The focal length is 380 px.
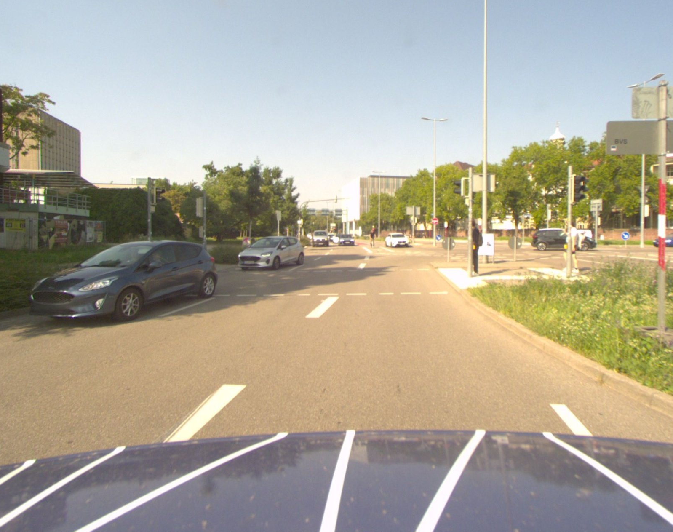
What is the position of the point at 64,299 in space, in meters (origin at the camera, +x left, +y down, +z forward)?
(4.51, 0.54, 6.65)

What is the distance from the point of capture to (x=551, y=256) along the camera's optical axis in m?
21.6

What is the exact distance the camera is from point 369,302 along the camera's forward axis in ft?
29.9

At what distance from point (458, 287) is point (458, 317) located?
3.81m

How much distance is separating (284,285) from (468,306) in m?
6.33

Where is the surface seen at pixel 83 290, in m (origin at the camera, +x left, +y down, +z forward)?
(4.31, 0.39, 6.81)

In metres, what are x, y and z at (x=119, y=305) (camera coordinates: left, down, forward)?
(3.80, 0.67, 6.99)

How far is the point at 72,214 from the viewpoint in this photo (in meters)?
22.7

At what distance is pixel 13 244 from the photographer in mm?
19884

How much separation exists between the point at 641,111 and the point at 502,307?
378cm

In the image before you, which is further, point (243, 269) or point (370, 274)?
point (243, 269)

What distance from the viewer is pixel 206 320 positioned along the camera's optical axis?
7906 millimetres

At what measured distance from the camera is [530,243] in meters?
26.8

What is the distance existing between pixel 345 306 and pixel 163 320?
378 centimetres

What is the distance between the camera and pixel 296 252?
732 inches

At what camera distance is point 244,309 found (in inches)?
344

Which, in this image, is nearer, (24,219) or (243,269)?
(243,269)

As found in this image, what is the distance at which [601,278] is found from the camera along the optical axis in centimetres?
849

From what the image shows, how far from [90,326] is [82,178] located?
220 ft

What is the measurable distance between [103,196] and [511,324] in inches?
1765

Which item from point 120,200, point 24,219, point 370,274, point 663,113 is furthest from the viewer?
point 120,200

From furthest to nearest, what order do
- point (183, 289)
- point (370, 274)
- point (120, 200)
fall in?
1. point (120, 200)
2. point (370, 274)
3. point (183, 289)

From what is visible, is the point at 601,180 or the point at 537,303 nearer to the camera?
the point at 537,303
